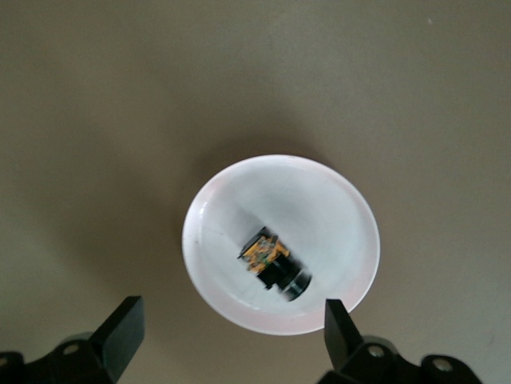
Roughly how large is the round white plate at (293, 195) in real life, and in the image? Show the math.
Real size ≈ 18.4 cm
Opposite edges: (182, 245), (378, 245)
Apparent size = 378 - 182 = 196 px
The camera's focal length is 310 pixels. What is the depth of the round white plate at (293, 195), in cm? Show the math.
Distance = focal length × real size / apparent size = 310 × 18.4 / 196 = 29.1 cm
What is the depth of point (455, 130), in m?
0.260
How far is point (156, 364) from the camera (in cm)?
36.5
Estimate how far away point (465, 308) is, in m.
0.303
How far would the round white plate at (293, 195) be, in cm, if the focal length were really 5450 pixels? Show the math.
Distance = focal length × real size / apparent size = 5450 × 18.4 / 196 = 511.6 cm
